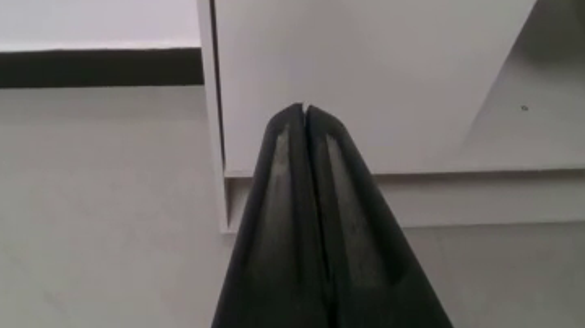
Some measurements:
Could you estimate how far point <433, 255> is from the camera? Answer: 71 cm.
I want to know how far point <145, 116> is from the camera. Answer: 79 cm.
Find the distance between point <447, 281> and the camera. Answer: 69 cm.
